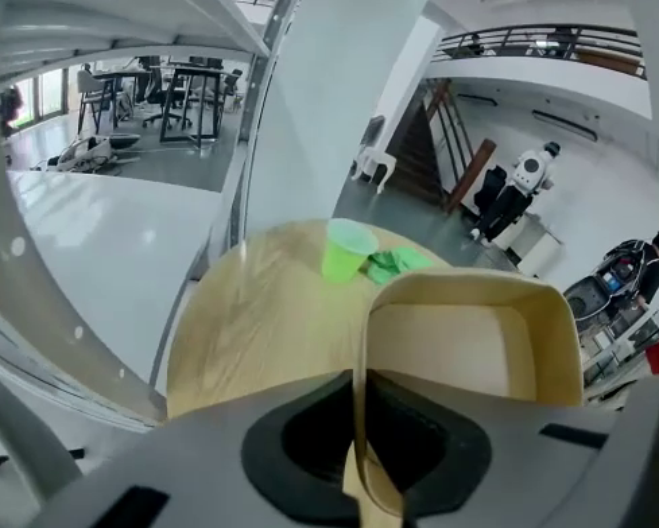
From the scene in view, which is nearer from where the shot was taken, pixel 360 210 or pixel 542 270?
pixel 360 210

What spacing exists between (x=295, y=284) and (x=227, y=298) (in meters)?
0.094

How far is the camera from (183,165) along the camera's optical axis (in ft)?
4.904

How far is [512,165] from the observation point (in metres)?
2.715

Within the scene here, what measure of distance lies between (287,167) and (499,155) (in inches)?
183.64

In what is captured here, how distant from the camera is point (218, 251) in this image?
46.8 centimetres

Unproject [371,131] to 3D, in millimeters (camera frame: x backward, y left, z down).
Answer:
(-2330, -501, -1719)

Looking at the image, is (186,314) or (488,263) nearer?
(186,314)

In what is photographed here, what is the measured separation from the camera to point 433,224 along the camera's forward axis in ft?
7.384

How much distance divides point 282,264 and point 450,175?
13.014 ft

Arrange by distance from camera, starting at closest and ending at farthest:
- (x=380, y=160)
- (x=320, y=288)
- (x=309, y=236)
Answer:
(x=320, y=288), (x=309, y=236), (x=380, y=160)

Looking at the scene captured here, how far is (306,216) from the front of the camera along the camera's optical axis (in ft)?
1.682

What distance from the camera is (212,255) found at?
1.521ft

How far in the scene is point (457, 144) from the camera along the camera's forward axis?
9.757ft

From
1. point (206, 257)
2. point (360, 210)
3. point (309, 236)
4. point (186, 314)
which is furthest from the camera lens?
point (360, 210)

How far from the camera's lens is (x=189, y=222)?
1.544ft

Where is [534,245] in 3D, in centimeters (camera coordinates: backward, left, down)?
(-243.0, -340.6, -35.4)

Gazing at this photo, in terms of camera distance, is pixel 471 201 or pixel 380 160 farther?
pixel 471 201

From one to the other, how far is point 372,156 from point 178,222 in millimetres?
2216

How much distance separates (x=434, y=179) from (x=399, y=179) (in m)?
0.879

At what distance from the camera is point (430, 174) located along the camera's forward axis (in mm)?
3049

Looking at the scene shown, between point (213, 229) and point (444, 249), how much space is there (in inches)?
78.66

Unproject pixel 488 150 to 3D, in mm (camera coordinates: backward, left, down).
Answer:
(-2259, -2290, -1734)
